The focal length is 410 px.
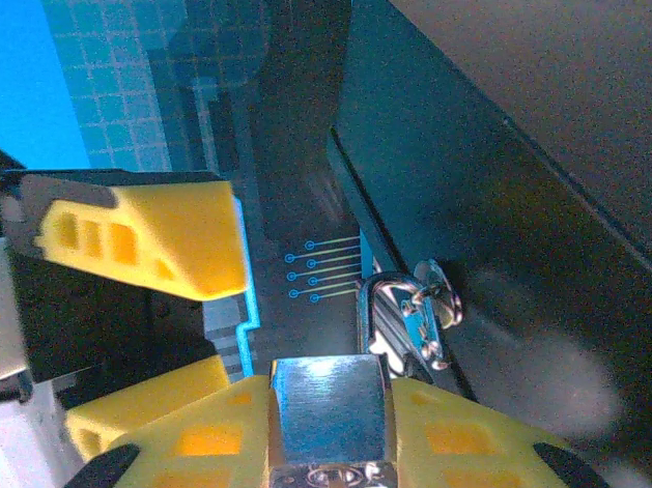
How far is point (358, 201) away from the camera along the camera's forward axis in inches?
7.20

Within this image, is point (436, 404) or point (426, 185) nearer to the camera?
point (436, 404)

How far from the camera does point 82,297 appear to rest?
0.150 metres

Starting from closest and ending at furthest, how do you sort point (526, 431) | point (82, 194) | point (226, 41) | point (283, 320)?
1. point (526, 431)
2. point (82, 194)
3. point (226, 41)
4. point (283, 320)

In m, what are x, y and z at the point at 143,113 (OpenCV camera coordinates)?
(-0.264, -0.189, 0.586)

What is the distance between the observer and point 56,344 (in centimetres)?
14.6

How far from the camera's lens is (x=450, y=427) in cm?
7.0

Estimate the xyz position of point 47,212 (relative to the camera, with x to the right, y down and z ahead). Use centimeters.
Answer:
(-8.0, -0.9, 11.6)

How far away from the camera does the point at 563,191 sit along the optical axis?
0.075m

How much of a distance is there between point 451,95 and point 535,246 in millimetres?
44

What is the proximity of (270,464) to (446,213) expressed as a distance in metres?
0.079

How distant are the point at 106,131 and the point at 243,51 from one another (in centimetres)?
22.8

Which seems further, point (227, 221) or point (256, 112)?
point (256, 112)

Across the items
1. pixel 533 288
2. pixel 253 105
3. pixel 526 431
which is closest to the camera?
pixel 526 431

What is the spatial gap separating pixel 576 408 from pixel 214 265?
0.287 feet

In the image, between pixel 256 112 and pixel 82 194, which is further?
pixel 256 112

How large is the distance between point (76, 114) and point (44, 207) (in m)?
0.547

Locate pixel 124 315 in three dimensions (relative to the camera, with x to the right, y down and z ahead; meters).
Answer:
(-0.081, 0.029, 0.163)

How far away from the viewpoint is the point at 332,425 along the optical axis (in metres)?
0.085

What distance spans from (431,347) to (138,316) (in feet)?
0.391

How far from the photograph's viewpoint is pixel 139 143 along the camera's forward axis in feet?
1.962

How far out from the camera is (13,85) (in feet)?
1.747

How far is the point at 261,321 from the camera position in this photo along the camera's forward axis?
0.761 meters
